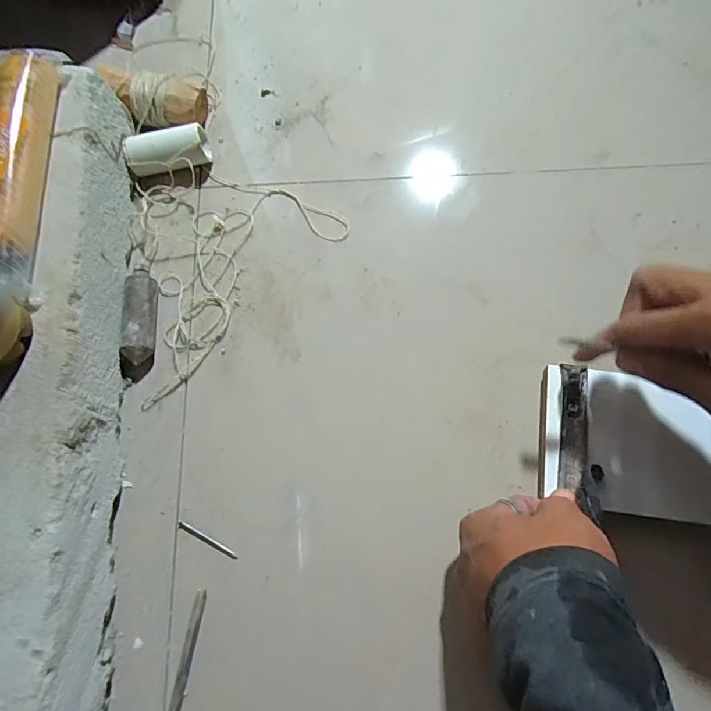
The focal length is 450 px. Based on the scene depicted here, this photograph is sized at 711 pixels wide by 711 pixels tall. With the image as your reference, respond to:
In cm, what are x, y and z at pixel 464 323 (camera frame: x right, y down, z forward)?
(8.7, -2.6, 36.5)

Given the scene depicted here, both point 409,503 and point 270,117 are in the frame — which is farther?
point 270,117

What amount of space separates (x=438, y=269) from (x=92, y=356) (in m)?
0.270

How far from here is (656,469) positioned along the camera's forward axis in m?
0.320

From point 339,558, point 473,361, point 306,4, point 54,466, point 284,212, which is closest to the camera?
point 54,466

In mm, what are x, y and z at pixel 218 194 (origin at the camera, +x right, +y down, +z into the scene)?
(-121, -142, 399)

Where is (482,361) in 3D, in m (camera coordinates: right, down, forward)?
(0.100, 0.004, 0.357)

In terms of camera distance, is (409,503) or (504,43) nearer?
(409,503)

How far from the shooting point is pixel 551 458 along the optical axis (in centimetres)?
32.2

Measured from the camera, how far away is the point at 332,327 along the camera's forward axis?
0.367 metres

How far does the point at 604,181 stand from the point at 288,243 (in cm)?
27.8

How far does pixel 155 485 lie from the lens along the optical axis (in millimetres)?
338

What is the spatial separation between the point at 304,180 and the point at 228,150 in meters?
0.077

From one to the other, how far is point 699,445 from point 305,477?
280 mm

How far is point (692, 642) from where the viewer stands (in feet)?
0.977

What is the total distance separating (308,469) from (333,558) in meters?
0.064

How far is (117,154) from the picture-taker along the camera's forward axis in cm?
36.6

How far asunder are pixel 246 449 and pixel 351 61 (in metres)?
0.372

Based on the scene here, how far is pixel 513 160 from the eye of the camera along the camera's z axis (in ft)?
1.304

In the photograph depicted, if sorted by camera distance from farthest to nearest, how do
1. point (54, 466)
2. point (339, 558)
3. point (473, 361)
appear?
point (473, 361)
point (339, 558)
point (54, 466)

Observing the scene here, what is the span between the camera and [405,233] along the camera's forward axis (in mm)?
388

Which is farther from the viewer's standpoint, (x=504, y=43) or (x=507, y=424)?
(x=504, y=43)

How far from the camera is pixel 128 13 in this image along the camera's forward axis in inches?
17.61
